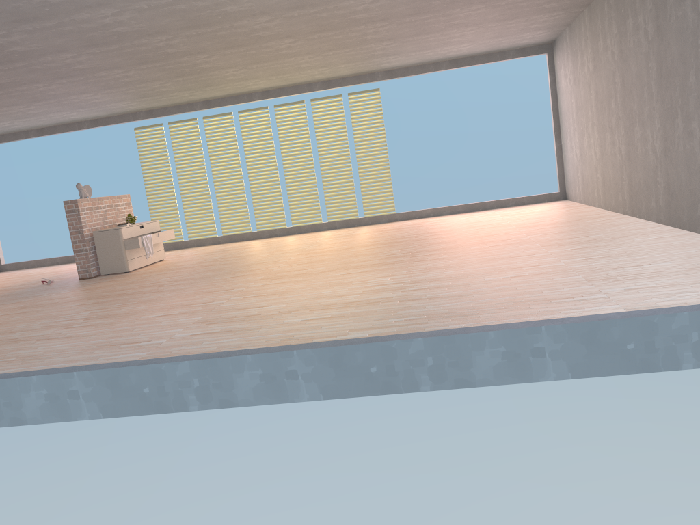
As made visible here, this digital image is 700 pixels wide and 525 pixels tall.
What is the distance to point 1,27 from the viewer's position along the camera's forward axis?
504 centimetres

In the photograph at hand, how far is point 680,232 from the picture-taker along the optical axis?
5157 mm

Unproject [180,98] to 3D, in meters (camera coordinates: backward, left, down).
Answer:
(-9.82, 2.74, -2.65)

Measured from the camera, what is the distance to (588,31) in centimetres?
744

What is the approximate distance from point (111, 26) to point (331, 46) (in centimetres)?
288

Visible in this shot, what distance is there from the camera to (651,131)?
5.73 meters

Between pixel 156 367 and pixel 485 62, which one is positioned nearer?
pixel 156 367

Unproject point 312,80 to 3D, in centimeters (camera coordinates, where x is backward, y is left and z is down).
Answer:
(-983, 60, -295)

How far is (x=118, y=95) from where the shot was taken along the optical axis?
8771 millimetres

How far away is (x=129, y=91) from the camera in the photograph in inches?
338

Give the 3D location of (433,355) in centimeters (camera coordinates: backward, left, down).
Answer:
(-256, -35, 39)

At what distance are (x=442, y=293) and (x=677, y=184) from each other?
8.80 ft

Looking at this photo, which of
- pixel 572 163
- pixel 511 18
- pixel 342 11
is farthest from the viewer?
pixel 572 163

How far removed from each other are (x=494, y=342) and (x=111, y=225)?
738cm

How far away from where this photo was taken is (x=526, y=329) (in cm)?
249

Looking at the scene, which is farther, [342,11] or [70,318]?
[342,11]

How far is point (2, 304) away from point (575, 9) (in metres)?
7.49

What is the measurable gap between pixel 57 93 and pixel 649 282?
7.57m

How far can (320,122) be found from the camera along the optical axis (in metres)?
10.2

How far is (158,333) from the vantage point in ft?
13.3

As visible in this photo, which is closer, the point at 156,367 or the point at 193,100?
the point at 156,367

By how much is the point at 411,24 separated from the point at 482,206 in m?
3.87

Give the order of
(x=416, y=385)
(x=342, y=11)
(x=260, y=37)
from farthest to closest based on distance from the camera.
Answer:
(x=260, y=37)
(x=342, y=11)
(x=416, y=385)
